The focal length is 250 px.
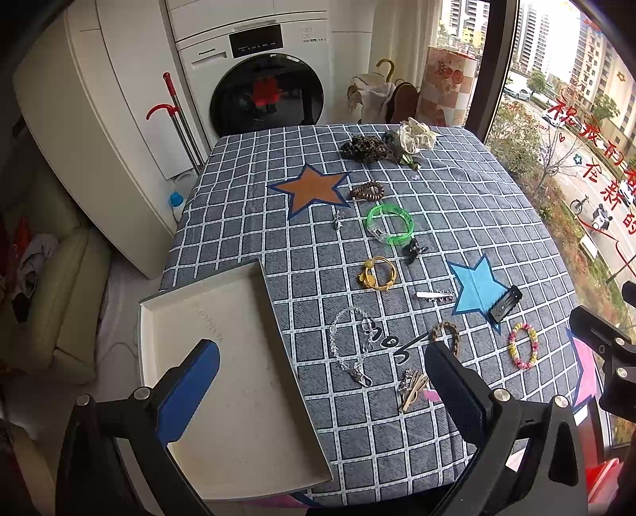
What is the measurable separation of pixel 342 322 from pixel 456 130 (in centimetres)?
67.4

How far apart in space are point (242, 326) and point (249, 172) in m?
0.34

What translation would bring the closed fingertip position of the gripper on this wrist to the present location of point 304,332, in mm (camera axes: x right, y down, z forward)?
(-21, 43, 177)

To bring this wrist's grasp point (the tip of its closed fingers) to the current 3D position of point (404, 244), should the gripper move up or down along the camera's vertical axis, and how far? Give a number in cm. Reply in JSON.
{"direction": "up", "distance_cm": 7.7}

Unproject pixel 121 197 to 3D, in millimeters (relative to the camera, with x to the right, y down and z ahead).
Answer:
(-712, -263, 634)

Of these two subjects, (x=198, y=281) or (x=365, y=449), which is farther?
(x=198, y=281)

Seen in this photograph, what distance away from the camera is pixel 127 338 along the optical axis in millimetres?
865

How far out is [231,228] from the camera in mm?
405

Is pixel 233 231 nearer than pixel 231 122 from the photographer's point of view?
Yes

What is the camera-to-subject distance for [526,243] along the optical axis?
356mm

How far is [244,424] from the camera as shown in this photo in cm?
24.5

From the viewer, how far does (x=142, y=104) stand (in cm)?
62.0

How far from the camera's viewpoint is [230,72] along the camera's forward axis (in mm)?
661

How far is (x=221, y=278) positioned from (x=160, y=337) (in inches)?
5.46

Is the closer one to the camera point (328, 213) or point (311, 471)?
point (311, 471)

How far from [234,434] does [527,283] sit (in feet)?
1.66

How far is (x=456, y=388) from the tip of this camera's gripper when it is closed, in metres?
0.08

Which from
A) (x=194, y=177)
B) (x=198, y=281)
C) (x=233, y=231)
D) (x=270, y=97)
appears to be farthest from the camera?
(x=194, y=177)

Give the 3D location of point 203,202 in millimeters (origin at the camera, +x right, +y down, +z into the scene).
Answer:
(-233, -136, 435)

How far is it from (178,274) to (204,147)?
845 mm

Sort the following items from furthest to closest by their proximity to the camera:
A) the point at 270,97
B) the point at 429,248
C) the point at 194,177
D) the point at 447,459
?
1. the point at 194,177
2. the point at 270,97
3. the point at 429,248
4. the point at 447,459

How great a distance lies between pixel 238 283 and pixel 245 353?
0.10 metres

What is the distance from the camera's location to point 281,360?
285mm

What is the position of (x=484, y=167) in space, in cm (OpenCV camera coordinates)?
(41.2, -26.1, 47.7)

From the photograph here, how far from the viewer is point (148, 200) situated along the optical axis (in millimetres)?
718

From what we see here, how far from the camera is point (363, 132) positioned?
0.55 meters

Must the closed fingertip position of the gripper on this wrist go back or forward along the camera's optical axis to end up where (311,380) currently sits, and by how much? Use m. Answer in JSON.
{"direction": "forward", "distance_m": 0.145}
